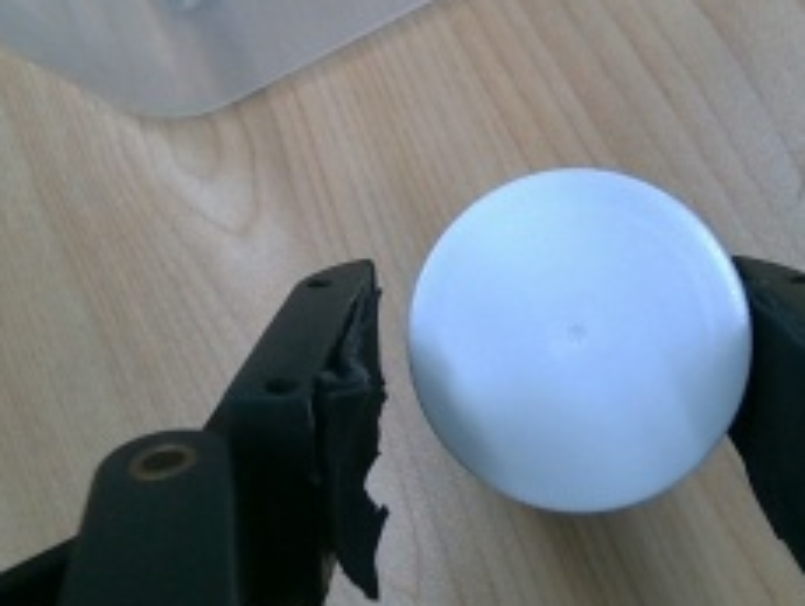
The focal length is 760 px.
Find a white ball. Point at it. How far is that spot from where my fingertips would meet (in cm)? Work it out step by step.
Where the fingertips would meet: pixel (548, 307), depth ≈ 11.2 cm
White ball: pixel (579, 327), depth ≈ 8.1 cm
Ahead = object depth − fingertip depth = 8.1 − 11.2 = -3.1 cm
Right of the fingertips ≈ 0.1 cm
Down from the fingertips ≈ 0.0 cm
Total distance = √(ahead² + right² + down²) = √((-3.1)² + 0.1² + 0.0²) = 3.1 cm
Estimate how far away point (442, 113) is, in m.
0.149
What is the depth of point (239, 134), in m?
0.152
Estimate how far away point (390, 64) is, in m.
0.150
